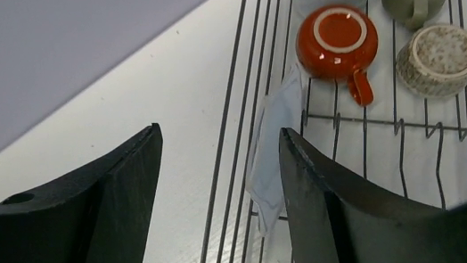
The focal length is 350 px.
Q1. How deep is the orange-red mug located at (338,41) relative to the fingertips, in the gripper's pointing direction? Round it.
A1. About 0.17 m, forward only.

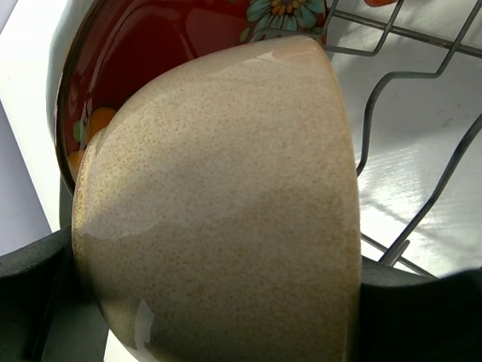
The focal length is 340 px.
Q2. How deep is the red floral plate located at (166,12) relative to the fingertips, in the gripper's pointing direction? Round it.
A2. About 0.04 m, forward only.

